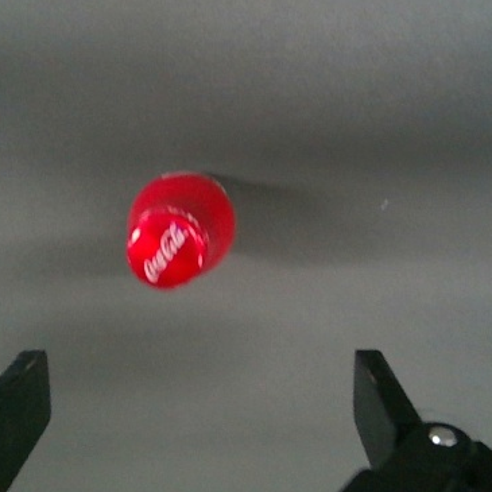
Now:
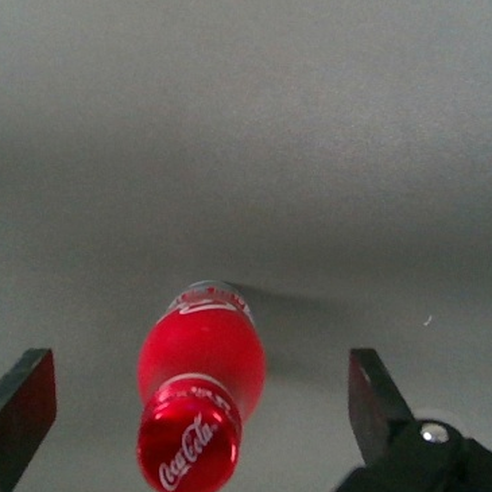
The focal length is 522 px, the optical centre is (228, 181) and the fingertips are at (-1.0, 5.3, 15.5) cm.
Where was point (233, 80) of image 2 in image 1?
out of view
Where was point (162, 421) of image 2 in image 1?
[145, 231]
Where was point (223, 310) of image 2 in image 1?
[198, 179]
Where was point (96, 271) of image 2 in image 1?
[89, 164]
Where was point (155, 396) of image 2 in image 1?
[139, 220]
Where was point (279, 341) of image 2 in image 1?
[254, 224]
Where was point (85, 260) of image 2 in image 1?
[78, 155]
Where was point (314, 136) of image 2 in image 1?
[284, 40]
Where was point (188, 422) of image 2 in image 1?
[164, 228]
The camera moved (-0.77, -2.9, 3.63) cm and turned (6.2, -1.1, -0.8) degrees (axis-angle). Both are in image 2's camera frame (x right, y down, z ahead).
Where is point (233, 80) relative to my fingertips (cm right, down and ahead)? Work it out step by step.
In image 1: out of view, so can't triangulate
Estimated depth ≈ 32.8 cm
Right of the camera = (x - centre x) * depth / focal length = (233 - 228) * 32.8 / 522 = 0.3 cm
Down from the camera = (y - centre y) * depth / focal length = (80 - 181) * 32.8 / 522 = -6.3 cm
Offset = (right, down, depth) - fingertips = (0.3, -6.3, 32.8) - (-1.0, 5.3, 15.5) = (1.3, -11.6, 17.3) cm
Would the fingertips close on that exact spot? no
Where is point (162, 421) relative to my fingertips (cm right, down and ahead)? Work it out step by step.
In image 1: (145, 231)
Lens distortion: small
Corrected for the turn = (145, 231) rotated by (-6.2, 1.1, 0.8) degrees = (153, 287)
Shift in y = 287 - 421 = -134 px
Pixels from centre = 287 - 181 = 106 px
Depth = (focal length * move down - pixels from centre * move ahead) / shift = (522 * (-2.9) - 106 * 3.63) / (-134) = (-1513.8 - 384.78) / (-134) = -1898.58 / (-134) = 14.2 cm
Right of the camera = (x - centre x) * depth / focal length = (162 - 228) * 14.2 / 522 = -1.8 cm
Down from the camera = (y - centre y) * depth / focal length = (421 - 181) * 14.2 / 522 = 6.5 cm
Offset = (right, down, depth) - fingertips = (-1.8, 6.5, 14.2) - (-1.0, 5.3, 15.5) = (-0.8, 1.2, -1.3) cm
Would the fingertips close on that exact spot? maybe
